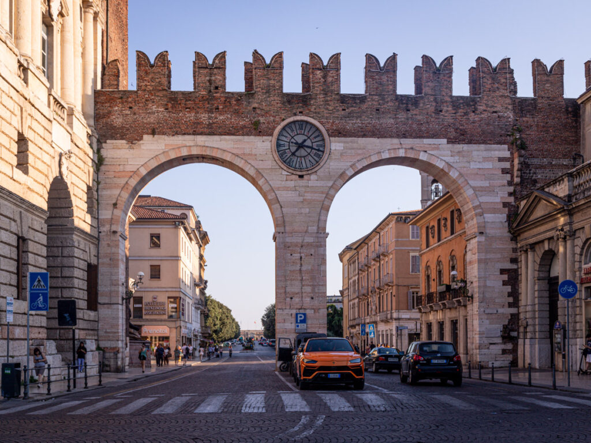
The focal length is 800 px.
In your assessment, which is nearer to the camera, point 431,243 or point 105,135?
point 105,135

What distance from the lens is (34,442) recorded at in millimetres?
10625

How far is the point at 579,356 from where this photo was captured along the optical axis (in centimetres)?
2844

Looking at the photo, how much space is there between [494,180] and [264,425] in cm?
2459

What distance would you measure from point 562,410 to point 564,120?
77.5 ft

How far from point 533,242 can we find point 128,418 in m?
22.5

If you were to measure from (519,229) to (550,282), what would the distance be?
8.21 feet

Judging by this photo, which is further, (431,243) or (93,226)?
(431,243)

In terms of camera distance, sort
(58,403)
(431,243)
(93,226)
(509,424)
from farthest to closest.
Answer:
(431,243) > (93,226) > (58,403) > (509,424)

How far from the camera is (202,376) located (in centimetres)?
3142

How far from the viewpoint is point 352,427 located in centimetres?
1171

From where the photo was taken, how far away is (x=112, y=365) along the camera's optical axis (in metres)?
32.7

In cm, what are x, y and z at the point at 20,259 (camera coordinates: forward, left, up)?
(2355, 807, -113)

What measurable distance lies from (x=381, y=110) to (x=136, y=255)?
41.7 meters

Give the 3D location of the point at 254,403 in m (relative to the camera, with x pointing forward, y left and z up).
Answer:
(16.08, 0.83, -3.65)

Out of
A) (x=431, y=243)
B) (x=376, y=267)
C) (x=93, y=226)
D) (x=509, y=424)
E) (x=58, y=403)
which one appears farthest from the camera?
(x=376, y=267)

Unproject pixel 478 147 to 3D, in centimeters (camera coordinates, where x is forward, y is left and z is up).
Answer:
(3456, -787, 317)

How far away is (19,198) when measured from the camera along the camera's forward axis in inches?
895

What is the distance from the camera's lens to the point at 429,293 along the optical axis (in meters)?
48.9

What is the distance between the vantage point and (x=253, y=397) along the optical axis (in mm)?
17719

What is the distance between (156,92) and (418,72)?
11.4 metres

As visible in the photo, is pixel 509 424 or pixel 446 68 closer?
pixel 509 424

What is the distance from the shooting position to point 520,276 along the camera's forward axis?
3359cm
